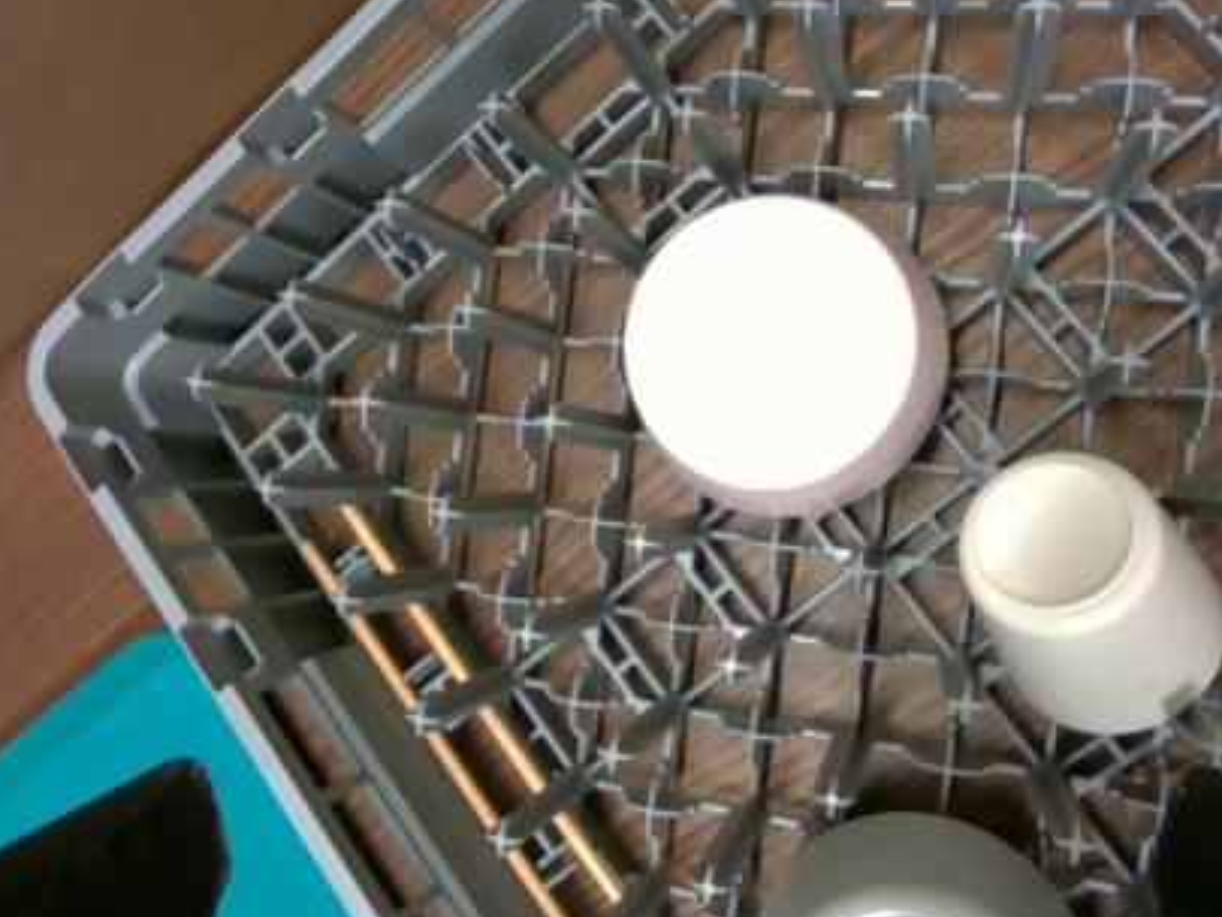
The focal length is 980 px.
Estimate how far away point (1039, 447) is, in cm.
37.8
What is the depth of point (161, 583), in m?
0.372
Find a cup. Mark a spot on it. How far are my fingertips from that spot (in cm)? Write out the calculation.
Where the fingertips would meet: at (683, 816), depth ≈ 9.5 cm
Cup: at (1087, 577), depth ≈ 27.1 cm
Ahead = object depth - fingertip depth = 27.1 - 9.5 = 17.6 cm
Right of the fingertips ≈ 11.2 cm
Down from the fingertips ≈ -0.1 cm
Distance = √(ahead² + right² + down²) = √(17.6² + 11.2² + (-0.1)²) = 20.9 cm
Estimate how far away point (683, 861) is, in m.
0.410
